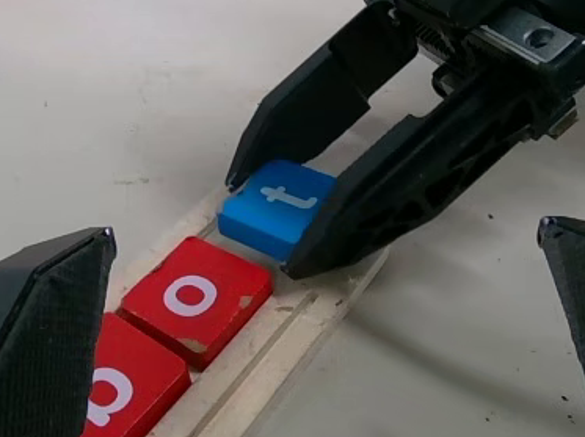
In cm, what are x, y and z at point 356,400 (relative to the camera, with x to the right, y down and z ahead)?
(1.6, 4.4, 15.1)

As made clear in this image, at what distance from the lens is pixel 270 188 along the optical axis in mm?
183

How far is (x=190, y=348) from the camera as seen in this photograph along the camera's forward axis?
0.152 metres

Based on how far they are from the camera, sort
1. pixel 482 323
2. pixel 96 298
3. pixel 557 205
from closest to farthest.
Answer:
1. pixel 96 298
2. pixel 482 323
3. pixel 557 205

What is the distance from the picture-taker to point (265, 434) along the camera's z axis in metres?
0.144

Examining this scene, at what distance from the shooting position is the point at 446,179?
0.160m

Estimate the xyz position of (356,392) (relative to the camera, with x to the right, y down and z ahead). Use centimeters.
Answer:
(1.6, 4.3, 15.2)

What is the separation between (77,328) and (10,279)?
0.014 metres

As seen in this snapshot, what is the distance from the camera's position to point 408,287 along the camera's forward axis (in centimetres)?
17.6

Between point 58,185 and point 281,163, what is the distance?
0.083 metres

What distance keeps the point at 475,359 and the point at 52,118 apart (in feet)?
0.611

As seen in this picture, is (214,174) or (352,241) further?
(214,174)

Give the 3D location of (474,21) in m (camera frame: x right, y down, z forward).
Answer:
(0.045, -0.049, 0.152)

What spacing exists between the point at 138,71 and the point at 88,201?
0.086 meters

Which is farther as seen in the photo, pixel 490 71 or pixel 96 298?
pixel 490 71

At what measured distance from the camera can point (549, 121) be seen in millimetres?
159

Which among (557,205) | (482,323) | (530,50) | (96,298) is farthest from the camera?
(557,205)

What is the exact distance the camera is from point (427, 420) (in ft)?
0.478

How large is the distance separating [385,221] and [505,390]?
0.165 ft

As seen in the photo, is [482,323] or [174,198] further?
[174,198]

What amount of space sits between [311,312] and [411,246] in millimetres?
41

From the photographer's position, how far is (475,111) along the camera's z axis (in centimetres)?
15.1

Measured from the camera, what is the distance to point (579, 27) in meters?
0.154
